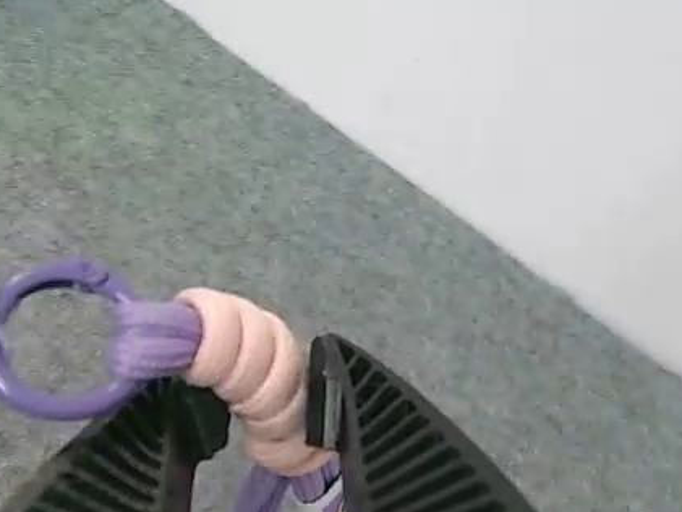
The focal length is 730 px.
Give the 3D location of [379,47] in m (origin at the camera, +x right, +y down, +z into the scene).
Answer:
(0.023, -0.126, 0.435)

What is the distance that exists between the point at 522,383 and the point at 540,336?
38 mm

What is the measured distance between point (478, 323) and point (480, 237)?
0.066 metres

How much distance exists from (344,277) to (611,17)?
0.192 meters

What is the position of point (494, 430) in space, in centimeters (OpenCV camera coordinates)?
(7.8, 8.9, 37.9)

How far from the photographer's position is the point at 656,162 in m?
0.401

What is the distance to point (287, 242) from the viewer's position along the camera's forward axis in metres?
0.401

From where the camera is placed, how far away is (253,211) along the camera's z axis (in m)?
0.406

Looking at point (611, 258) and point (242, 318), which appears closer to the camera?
point (242, 318)

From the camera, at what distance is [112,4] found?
46.2 centimetres

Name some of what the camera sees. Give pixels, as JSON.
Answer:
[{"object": "pink coiled band", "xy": [248, 358]}, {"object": "round purple ring", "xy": [47, 337]}]

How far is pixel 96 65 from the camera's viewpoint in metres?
0.426

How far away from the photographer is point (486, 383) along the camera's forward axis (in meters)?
0.396

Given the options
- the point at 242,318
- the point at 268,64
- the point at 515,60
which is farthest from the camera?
the point at 268,64

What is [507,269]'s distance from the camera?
0.452m

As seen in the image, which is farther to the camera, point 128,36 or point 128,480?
point 128,36

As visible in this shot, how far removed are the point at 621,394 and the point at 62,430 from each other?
302 mm

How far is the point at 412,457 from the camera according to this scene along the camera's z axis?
98 mm
